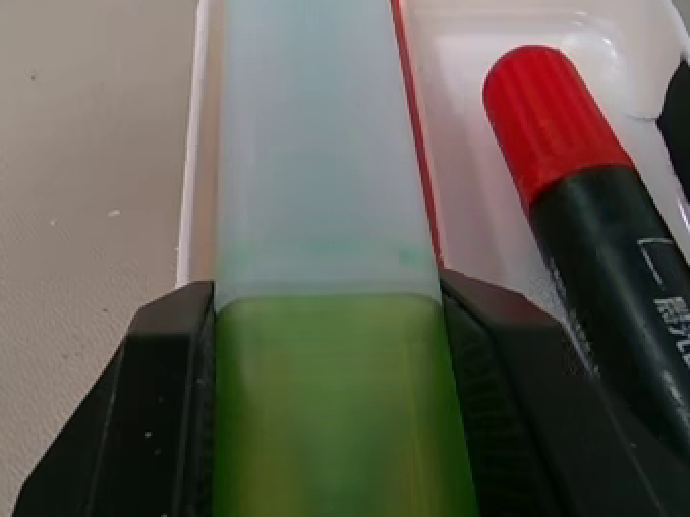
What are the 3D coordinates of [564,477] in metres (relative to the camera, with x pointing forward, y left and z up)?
(0.063, -0.016, -0.016)

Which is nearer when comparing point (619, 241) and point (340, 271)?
point (340, 271)

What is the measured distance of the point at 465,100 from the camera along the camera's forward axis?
0.165 m

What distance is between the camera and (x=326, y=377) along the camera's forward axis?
82mm

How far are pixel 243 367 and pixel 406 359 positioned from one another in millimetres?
17

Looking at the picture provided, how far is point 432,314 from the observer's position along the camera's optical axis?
3.49 inches

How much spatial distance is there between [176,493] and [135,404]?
12 millimetres

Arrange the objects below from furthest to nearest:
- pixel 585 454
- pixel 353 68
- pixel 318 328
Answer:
pixel 353 68 → pixel 318 328 → pixel 585 454

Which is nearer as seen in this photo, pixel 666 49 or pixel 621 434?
pixel 621 434

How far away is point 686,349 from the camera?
11.6 cm

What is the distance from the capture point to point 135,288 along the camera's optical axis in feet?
0.465

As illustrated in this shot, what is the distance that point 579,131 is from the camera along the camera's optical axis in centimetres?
13.8

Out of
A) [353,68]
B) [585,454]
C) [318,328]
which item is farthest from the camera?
[353,68]

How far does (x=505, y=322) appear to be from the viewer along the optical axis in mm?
82

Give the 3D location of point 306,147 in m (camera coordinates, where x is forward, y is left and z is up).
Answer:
(0.102, 0.005, 0.014)

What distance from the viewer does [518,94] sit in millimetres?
145

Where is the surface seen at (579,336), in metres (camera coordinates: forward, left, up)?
(0.127, -0.035, -0.012)

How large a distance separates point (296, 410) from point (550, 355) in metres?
0.025

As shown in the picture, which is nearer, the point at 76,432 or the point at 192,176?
the point at 76,432

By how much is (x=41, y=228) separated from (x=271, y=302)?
0.080 metres

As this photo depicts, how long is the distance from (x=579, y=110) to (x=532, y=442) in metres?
0.087

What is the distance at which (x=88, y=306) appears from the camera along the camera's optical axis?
0.458 feet

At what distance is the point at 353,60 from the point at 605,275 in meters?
0.049
